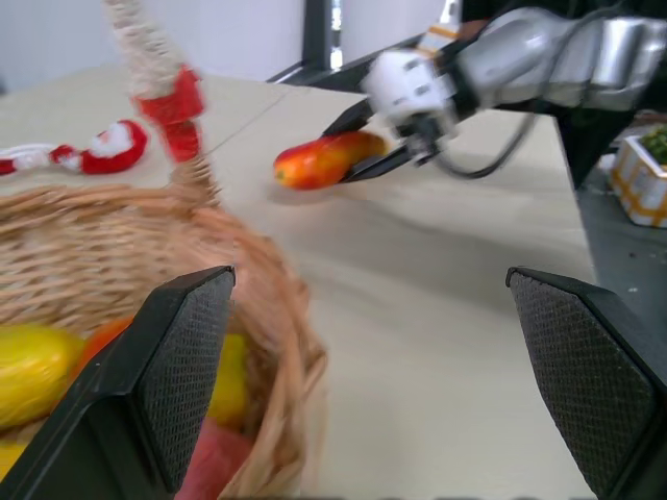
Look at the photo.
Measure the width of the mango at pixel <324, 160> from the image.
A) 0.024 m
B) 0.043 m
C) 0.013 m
B

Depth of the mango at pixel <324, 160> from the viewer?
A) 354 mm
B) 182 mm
A

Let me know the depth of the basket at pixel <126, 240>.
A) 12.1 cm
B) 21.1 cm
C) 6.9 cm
B

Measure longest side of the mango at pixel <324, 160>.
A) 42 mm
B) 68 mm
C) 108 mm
C

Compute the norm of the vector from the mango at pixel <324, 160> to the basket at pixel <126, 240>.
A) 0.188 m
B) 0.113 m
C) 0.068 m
A

